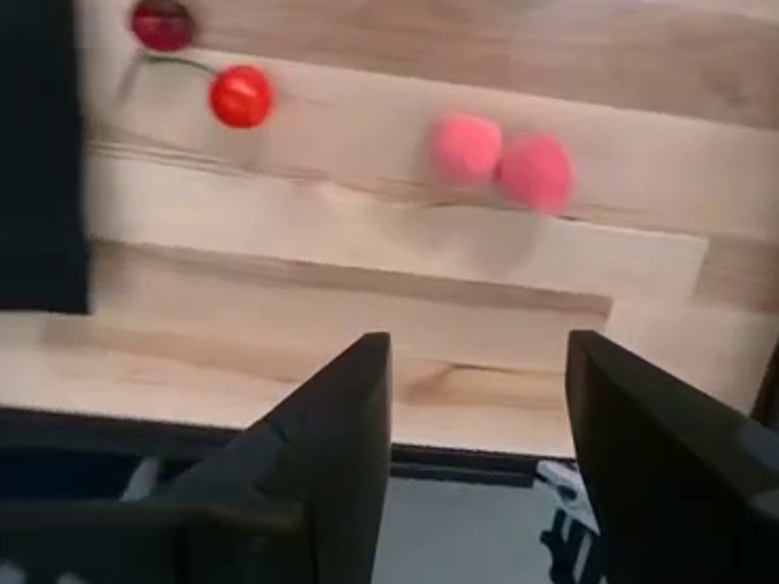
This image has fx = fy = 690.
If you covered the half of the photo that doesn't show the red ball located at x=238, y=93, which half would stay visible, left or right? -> left
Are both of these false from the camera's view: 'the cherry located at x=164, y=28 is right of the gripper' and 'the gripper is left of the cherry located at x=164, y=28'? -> yes
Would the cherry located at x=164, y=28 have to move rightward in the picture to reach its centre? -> yes
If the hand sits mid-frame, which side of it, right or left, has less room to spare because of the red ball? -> left
